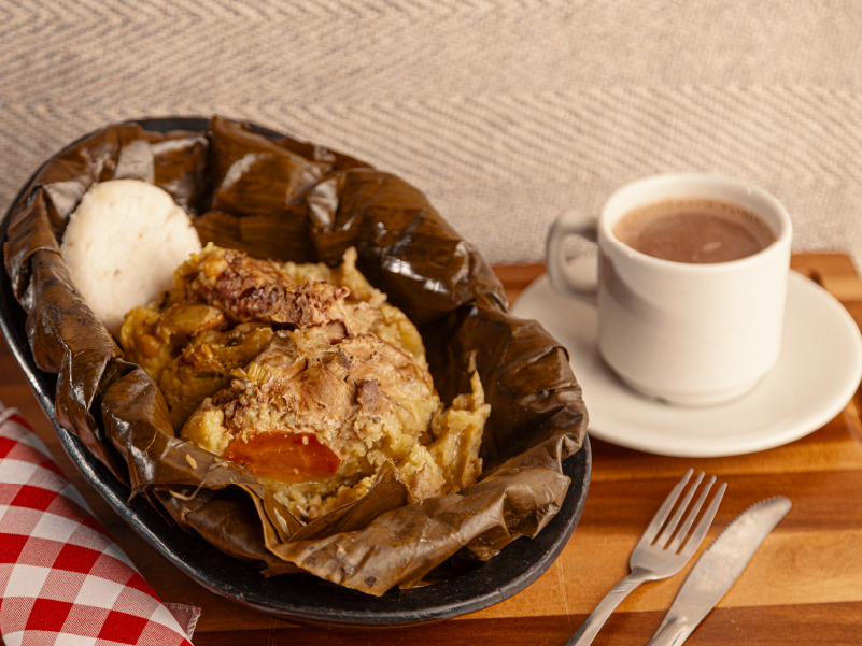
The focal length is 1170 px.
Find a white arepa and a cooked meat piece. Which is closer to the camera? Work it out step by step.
White arepa: at (125, 246), depth ≈ 49.8 cm
Cooked meat piece: at (319, 407), depth ≈ 43.4 cm
Comparison: 43.4 < 49.8
Closer: cooked meat piece
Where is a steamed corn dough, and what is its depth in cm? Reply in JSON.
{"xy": [305, 381], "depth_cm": 43.7}
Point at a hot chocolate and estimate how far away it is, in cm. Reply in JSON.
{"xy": [693, 230], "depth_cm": 51.3}
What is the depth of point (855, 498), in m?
0.476
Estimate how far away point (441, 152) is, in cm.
64.3
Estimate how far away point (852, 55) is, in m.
0.627
